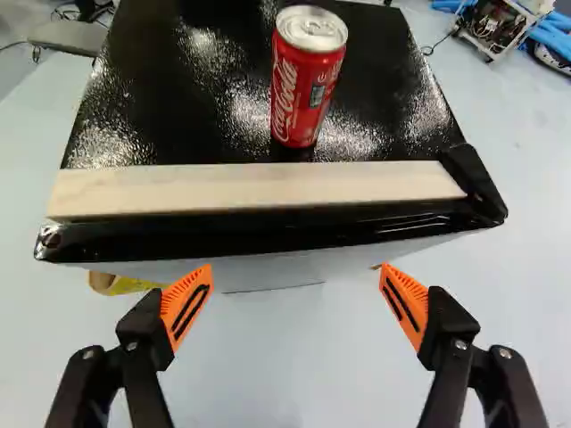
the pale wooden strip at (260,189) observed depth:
22.0 cm
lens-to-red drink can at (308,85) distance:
17.2 cm
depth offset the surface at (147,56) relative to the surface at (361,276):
-77.1 cm
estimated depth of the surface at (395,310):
15.3 cm
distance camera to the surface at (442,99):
30.8 cm
